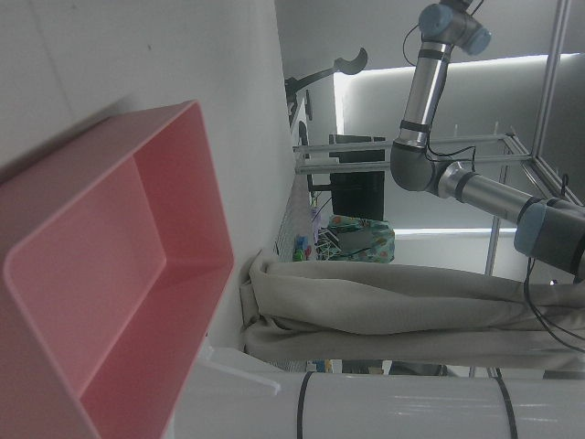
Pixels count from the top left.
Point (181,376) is 9.8 centimetres above the table.
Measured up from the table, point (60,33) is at 0.0 centimetres.
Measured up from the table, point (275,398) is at 15.8 centimetres.
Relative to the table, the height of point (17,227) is 8.5 centimetres.
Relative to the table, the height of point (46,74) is 0.0 centimetres.
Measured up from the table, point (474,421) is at 40.6 centimetres.
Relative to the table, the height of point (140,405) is 7.0 centimetres.
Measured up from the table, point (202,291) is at 7.5 centimetres.
